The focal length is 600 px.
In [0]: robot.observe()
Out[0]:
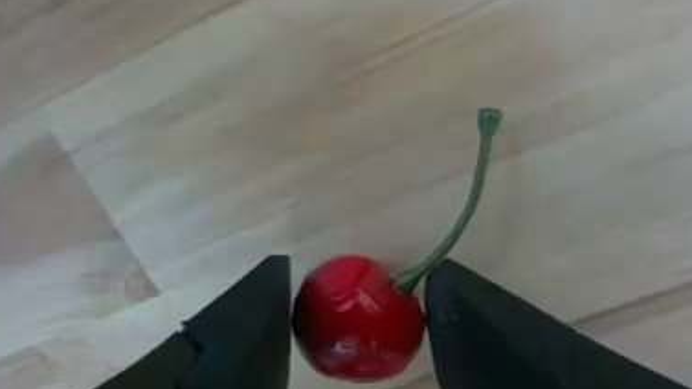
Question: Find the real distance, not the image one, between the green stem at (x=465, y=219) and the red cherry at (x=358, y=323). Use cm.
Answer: 2.8 cm

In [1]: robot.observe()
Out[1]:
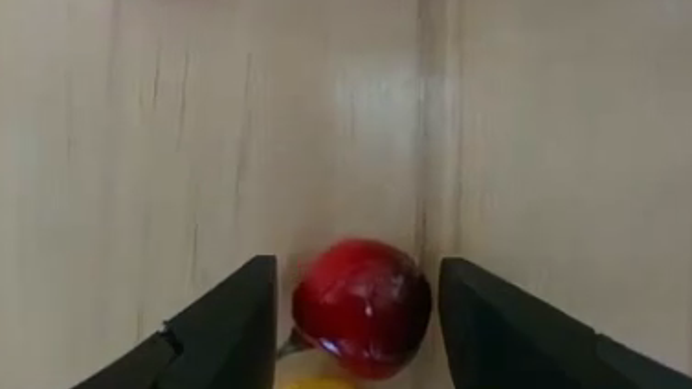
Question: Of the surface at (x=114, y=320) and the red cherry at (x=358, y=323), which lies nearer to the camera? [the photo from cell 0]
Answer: the red cherry at (x=358, y=323)

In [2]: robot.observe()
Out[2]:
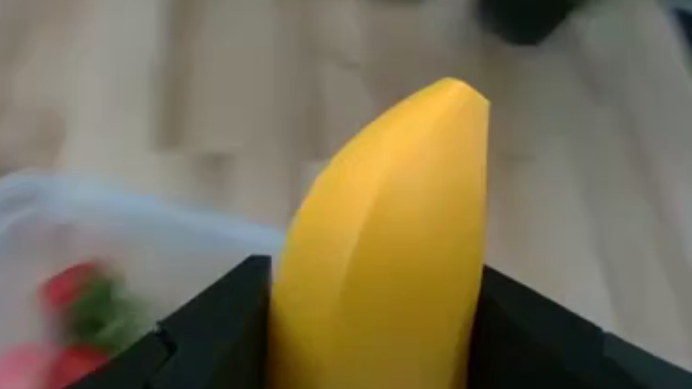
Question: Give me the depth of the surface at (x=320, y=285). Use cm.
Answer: 8.6 cm

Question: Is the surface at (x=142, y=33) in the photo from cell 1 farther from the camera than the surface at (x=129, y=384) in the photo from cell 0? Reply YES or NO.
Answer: YES

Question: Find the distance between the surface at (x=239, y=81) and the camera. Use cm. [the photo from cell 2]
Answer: 37.0 cm

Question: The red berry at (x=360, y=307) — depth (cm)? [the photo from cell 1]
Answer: 10.4 cm

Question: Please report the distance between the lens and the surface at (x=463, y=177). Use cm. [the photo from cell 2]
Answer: 9.1 cm

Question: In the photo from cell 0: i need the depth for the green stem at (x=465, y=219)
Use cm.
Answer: 11.1 cm

